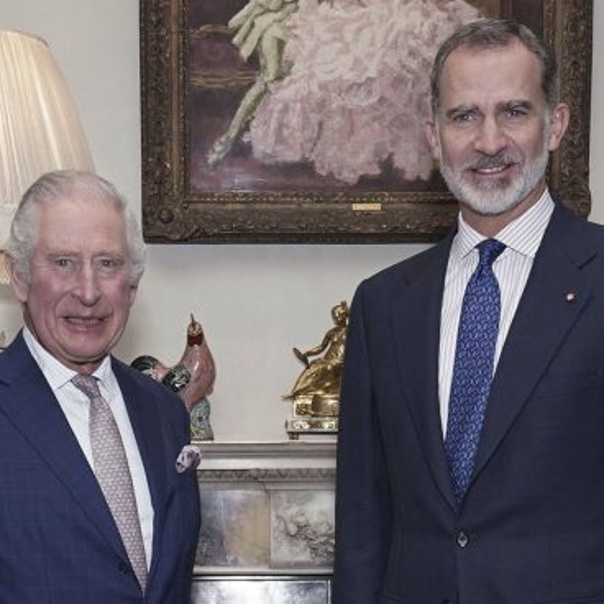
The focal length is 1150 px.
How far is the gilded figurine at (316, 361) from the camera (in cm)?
341.0
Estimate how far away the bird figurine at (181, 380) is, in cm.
332.0
